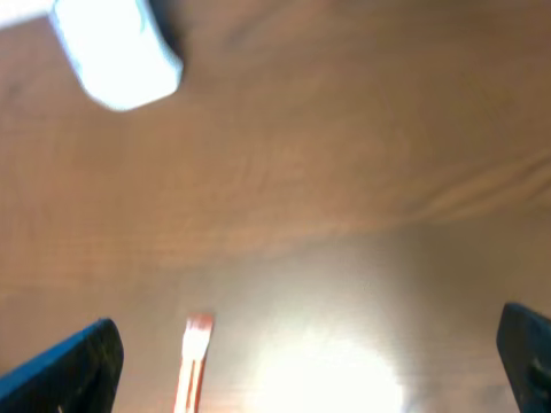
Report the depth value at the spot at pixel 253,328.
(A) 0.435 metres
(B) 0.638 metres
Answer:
(A)
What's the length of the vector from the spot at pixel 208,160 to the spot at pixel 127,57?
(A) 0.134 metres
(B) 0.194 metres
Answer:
(A)
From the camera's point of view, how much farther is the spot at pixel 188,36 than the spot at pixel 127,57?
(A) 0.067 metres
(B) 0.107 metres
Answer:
(A)
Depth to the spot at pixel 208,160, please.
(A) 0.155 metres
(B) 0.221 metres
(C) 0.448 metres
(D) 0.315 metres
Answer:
(C)
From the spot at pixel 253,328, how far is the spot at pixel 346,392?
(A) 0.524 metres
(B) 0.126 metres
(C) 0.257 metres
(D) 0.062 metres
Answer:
(B)
